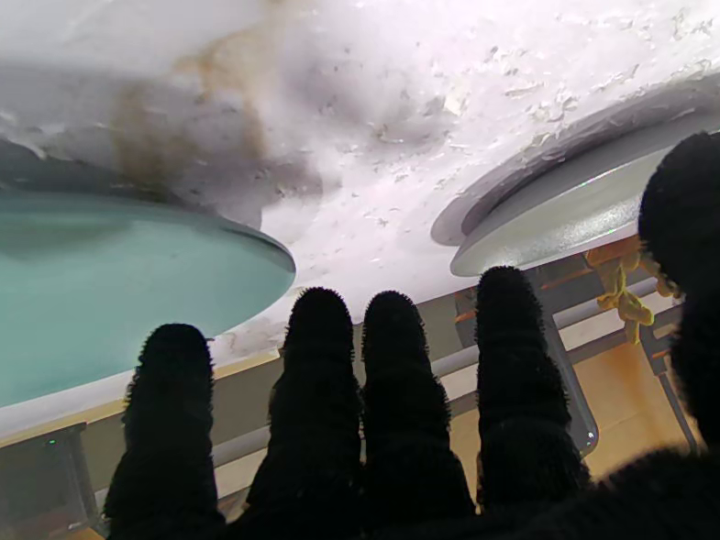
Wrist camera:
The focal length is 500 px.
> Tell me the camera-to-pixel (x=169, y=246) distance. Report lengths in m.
0.149 meters
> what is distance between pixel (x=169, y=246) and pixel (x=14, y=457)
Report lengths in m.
0.433 meters
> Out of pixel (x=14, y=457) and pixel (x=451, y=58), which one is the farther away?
pixel (x=14, y=457)
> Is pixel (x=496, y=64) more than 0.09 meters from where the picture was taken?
yes
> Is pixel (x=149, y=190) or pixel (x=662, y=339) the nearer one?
pixel (x=149, y=190)
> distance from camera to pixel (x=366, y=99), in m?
0.125 meters
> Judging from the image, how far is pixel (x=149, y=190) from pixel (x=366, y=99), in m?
0.061 meters
